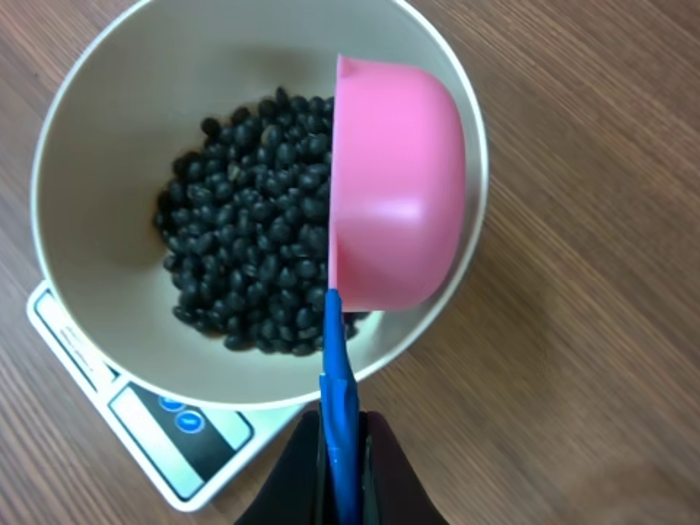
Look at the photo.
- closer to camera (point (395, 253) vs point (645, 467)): Point (395, 253).
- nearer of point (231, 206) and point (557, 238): Point (231, 206).
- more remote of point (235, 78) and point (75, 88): Point (235, 78).
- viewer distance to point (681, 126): 25.2 centimeters.
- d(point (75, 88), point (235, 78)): 7.0 centimeters.
